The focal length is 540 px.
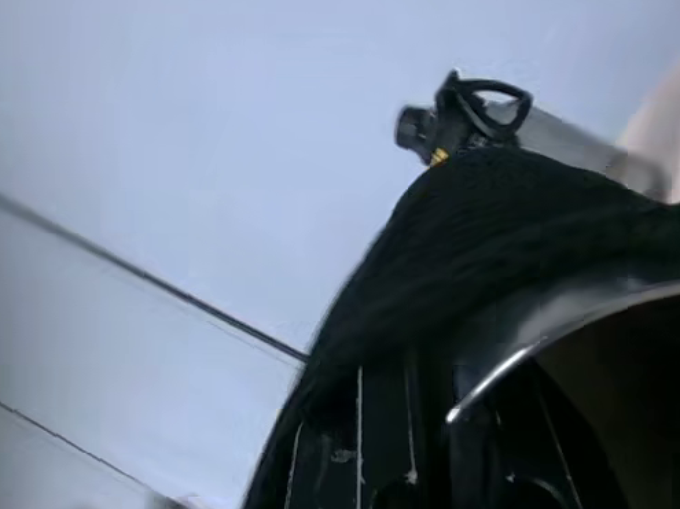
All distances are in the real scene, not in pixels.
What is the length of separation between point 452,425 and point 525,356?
12 mm

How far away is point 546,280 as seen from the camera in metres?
0.068

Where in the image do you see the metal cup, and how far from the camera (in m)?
[572, 317], 0.066 m

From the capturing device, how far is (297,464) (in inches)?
2.47

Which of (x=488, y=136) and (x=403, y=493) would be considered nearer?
(x=403, y=493)

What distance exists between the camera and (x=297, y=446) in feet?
0.214

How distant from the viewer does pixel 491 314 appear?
0.223 ft

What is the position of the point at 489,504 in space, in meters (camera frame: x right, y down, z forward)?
(0.017, 0.029, 0.061)

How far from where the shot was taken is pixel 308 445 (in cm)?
6.4

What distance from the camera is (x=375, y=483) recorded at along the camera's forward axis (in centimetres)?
5.8

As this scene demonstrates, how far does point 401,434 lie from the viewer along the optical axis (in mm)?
62

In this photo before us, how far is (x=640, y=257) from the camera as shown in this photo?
6.7cm

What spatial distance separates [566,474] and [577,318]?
0.018 m

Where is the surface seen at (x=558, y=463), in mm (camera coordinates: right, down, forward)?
(25, 24, 61)

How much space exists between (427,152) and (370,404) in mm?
410
